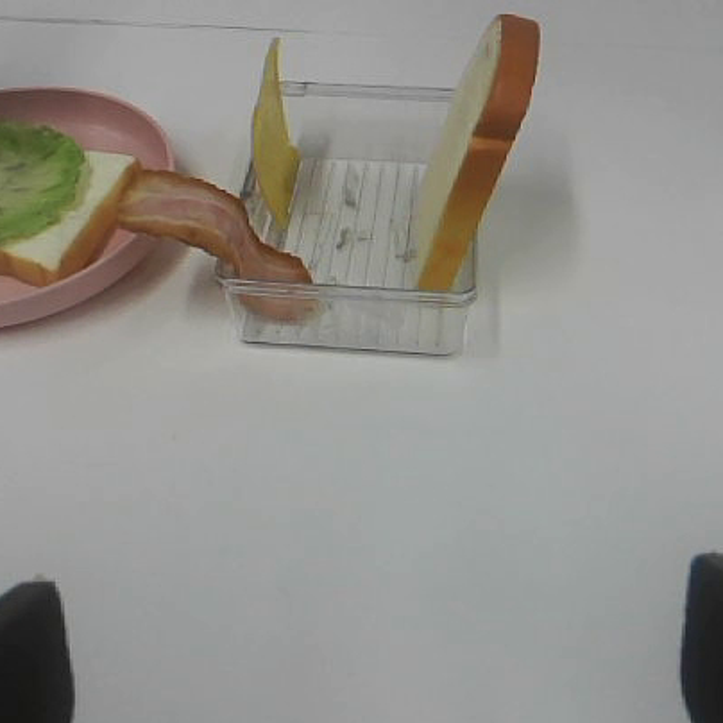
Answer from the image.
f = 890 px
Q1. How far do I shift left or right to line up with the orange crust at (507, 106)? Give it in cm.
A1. right 7.2 centimeters

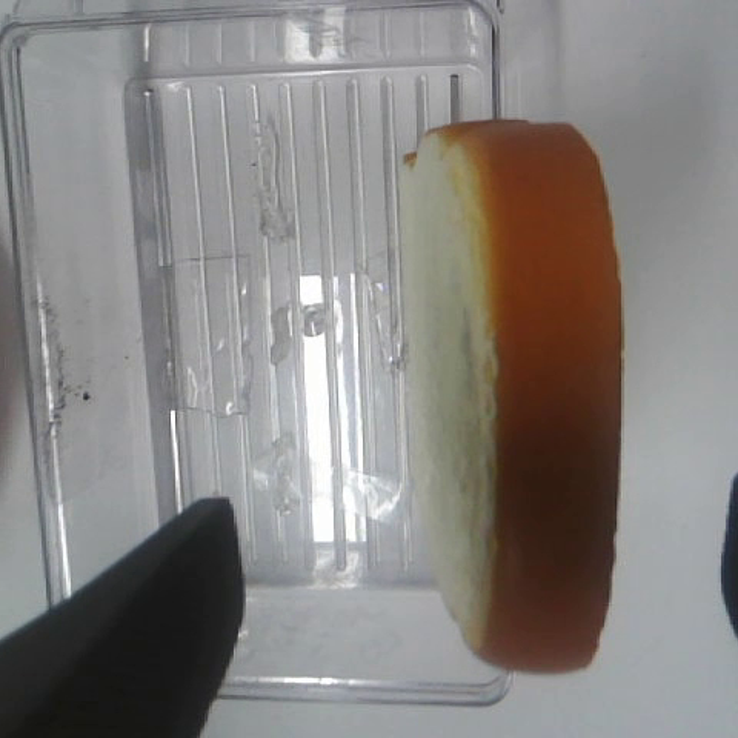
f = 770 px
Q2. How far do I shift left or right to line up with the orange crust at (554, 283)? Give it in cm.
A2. right 1.2 centimeters

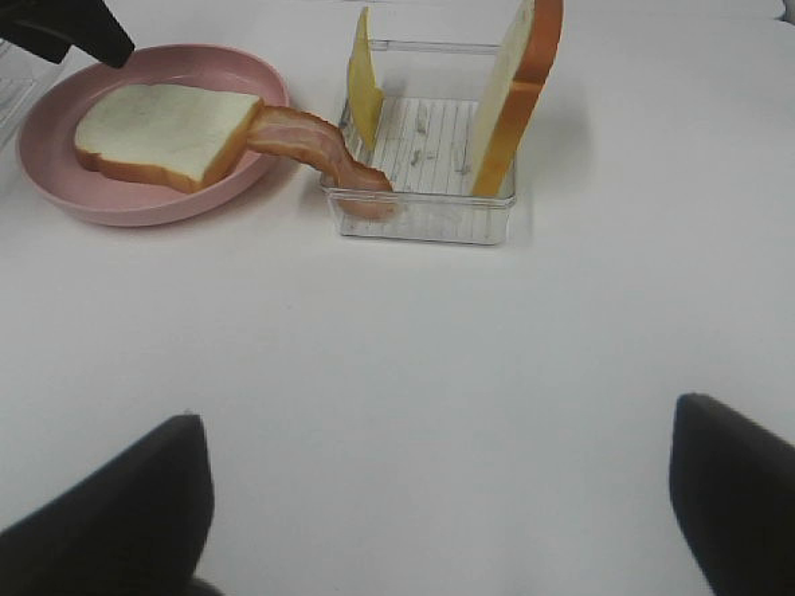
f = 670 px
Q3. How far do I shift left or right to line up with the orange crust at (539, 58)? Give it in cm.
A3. right 7.2 centimeters

